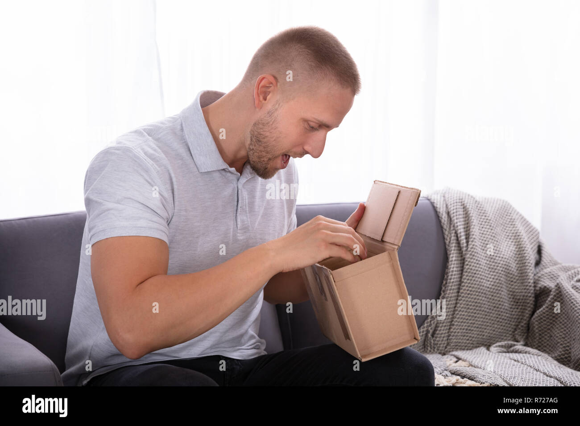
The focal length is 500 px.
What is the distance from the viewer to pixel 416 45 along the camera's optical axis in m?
2.30

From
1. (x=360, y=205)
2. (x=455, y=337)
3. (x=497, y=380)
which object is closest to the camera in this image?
(x=360, y=205)

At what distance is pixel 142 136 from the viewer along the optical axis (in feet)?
3.55

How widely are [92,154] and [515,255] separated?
63.8 inches

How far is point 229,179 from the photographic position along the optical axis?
1.17m

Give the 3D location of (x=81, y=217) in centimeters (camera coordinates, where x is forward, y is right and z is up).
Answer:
(146, -61, -1)

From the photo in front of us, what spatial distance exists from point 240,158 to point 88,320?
1.63ft

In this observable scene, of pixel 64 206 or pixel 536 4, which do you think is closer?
pixel 64 206

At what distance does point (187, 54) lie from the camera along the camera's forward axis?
2006 mm

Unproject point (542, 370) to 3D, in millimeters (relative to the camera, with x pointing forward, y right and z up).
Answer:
(1485, 746, -465)

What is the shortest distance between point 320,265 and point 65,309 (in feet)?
2.55

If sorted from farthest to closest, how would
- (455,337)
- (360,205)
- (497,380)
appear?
1. (455,337)
2. (497,380)
3. (360,205)

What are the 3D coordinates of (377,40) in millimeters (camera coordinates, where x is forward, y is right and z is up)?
(2229, 389, 765)

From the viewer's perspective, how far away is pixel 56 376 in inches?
37.6

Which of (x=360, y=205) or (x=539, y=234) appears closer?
(x=360, y=205)

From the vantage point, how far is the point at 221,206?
114 cm

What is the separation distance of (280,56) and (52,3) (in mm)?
1185

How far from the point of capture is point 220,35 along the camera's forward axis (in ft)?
6.66

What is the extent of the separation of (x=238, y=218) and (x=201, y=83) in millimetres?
1034

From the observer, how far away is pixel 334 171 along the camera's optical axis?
2.20 metres

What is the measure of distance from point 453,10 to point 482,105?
17.8 inches

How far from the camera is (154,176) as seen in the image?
1.00m

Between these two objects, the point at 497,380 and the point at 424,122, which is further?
the point at 424,122
